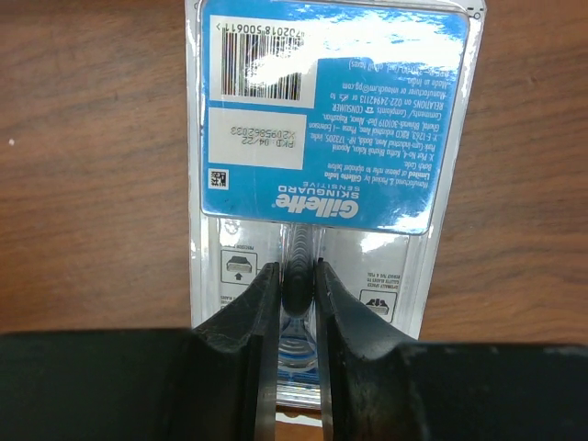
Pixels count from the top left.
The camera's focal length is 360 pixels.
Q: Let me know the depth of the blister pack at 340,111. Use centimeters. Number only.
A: 11.3
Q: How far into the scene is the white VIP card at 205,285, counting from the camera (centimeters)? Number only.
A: White VIP card not found
